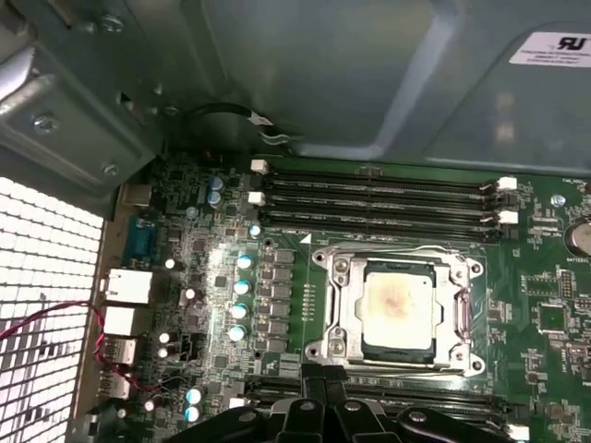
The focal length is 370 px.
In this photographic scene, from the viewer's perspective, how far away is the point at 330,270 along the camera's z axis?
21.7 cm

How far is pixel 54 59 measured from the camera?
110 mm

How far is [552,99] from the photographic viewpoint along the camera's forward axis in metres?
0.154

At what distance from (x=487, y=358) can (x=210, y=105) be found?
207 mm

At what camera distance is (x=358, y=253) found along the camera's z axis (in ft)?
0.723

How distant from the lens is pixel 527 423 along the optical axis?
20.2cm

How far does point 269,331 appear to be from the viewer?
0.684 ft

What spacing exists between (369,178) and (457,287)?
0.083 metres

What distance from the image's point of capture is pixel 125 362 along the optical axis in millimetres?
198

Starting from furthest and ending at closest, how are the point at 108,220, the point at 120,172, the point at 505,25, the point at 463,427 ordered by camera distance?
the point at 108,220
the point at 120,172
the point at 505,25
the point at 463,427

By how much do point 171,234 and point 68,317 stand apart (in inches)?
2.92

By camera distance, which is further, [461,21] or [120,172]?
[120,172]

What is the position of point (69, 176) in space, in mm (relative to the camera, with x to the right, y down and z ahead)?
(-96, -21, 155)

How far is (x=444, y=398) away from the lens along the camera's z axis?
0.664ft

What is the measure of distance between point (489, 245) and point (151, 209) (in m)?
0.205

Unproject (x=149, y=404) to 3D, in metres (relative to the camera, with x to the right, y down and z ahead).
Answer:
(-0.080, 0.097, 0.197)

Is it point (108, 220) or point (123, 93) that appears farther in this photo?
point (108, 220)
